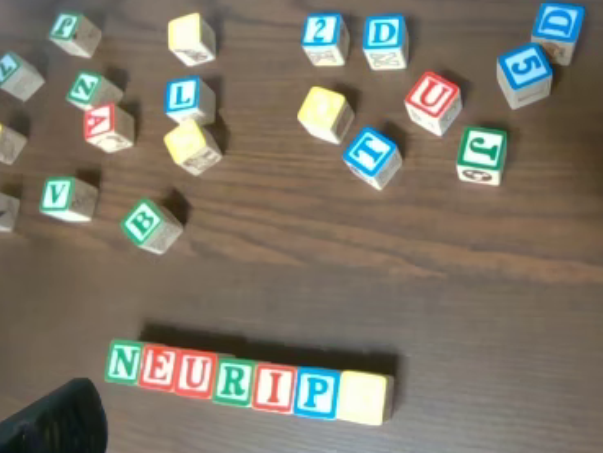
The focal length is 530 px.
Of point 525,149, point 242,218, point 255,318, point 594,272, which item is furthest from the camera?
point 242,218

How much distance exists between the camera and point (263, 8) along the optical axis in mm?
490

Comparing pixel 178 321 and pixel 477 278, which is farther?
pixel 178 321

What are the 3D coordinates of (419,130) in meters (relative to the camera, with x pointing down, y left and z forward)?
(-0.075, -0.092, 0.405)

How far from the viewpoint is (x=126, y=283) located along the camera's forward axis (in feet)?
1.517

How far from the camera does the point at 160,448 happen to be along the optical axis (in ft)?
1.354

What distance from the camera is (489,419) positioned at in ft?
1.102

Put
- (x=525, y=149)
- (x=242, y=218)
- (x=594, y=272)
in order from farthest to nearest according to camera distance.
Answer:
(x=242, y=218) > (x=525, y=149) > (x=594, y=272)

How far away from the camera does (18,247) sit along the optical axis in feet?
1.683

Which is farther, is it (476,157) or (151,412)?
(151,412)

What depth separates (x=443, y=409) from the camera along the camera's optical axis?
34.8 centimetres

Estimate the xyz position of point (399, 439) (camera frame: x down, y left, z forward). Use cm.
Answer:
(14.3, -6.6, 35.3)

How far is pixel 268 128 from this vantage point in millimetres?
454

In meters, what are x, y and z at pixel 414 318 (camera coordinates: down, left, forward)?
(0.065, -0.080, 0.370)

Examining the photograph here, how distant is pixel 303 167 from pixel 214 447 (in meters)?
0.221

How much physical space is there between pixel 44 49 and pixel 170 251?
285mm

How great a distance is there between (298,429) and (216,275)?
13.5cm

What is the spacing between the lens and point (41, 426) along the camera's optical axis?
0.084 meters

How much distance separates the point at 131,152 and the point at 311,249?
0.201 metres

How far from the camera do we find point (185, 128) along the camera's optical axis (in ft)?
1.459

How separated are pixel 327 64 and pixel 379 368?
25.0cm

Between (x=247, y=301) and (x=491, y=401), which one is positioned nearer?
(x=491, y=401)

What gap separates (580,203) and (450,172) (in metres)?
0.094
